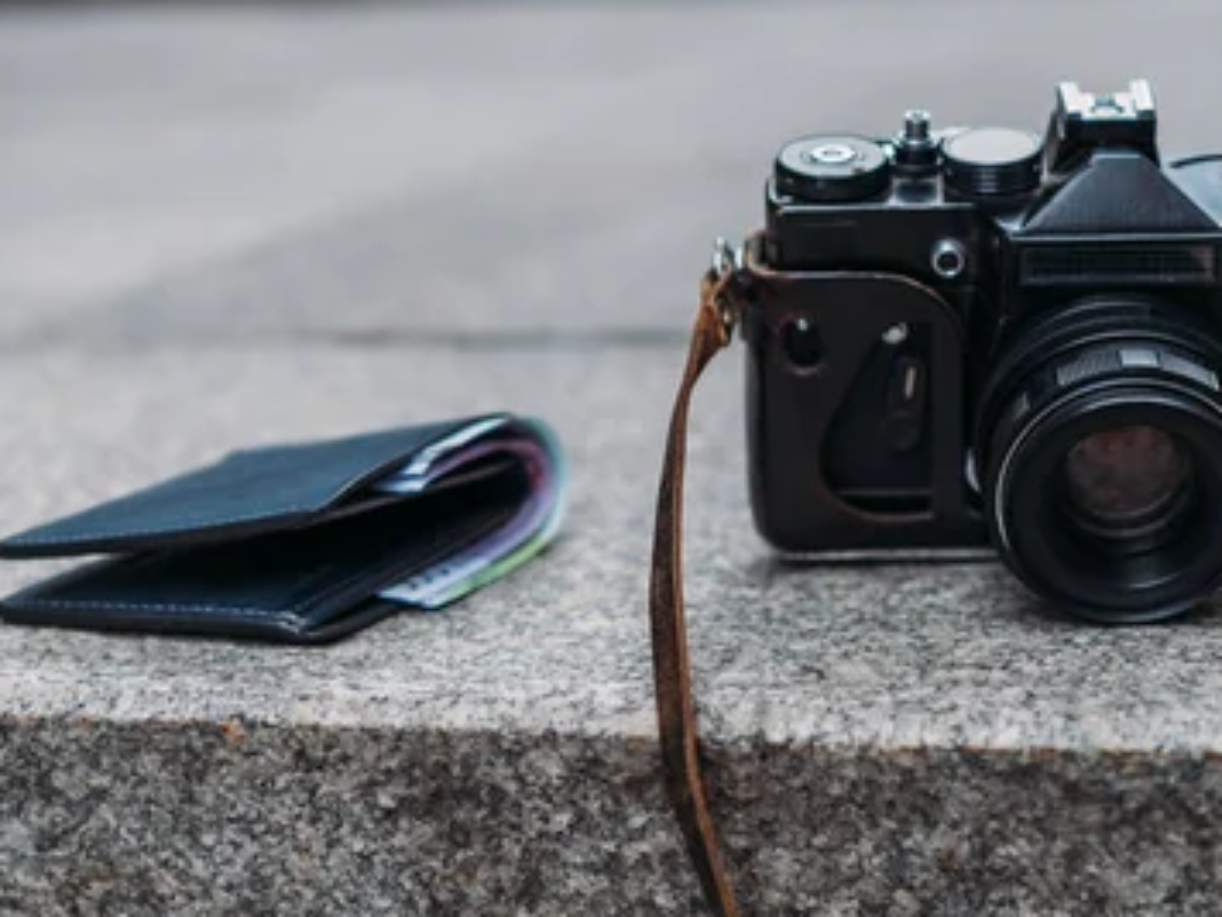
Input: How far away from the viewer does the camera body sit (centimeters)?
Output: 68.3
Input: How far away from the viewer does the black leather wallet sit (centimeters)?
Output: 74.2
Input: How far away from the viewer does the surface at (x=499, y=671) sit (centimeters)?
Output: 69.3
